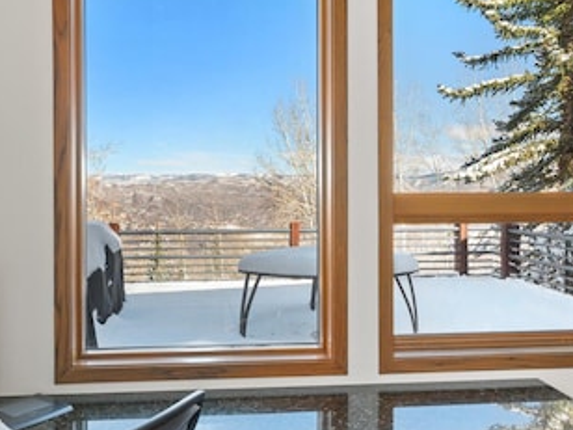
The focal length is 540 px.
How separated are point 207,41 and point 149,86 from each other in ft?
0.89

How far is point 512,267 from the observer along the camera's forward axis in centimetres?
216

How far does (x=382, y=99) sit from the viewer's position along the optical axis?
195 centimetres

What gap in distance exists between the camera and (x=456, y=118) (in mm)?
2102

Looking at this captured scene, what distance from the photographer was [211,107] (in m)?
2.01

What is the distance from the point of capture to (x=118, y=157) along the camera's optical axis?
1.99 metres

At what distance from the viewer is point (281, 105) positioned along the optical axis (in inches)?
79.6

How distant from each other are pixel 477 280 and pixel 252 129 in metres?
1.04

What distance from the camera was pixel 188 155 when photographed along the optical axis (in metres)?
2.01

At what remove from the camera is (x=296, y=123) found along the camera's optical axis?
203 centimetres

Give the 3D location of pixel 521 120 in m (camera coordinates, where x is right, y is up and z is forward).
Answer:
(0.90, 0.37, 2.15)

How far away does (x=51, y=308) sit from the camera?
1.85 metres

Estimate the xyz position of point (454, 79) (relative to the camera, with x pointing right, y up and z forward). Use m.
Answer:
(0.63, 0.52, 2.10)

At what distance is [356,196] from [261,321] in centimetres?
59

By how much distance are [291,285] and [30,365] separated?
0.97 meters

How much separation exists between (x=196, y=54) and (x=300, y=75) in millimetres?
395

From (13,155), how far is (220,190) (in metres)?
0.73

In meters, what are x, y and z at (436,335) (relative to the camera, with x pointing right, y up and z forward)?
(0.57, -0.46, 2.12)
